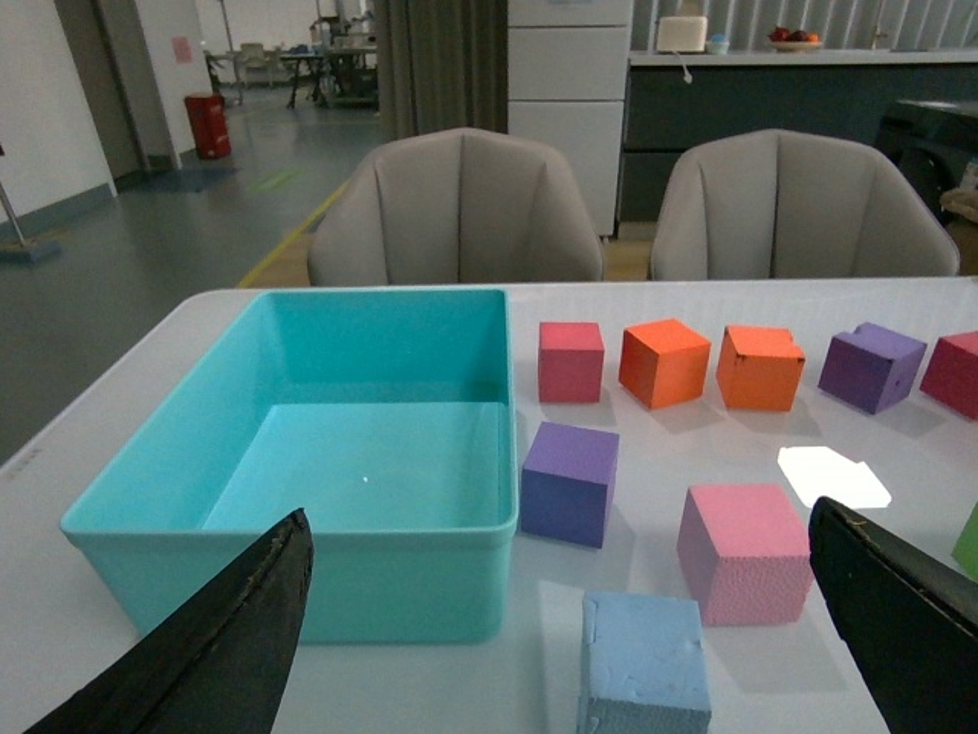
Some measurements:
Prompt: If a tool sits on the right side of the pink block at (741, 546) in the camera's view and pushes it sideways, will the pink block at (741, 546) move away from the gripper?
Response: No.

Prompt: If the centre marker had to be moved to sit on the blue block at (644, 664), should the marker go right or left?
Response: Right.

Prompt: If the blue block at (644, 664) were shoved to the left across the picture, would it head toward the middle or the edge?
Response: The middle.

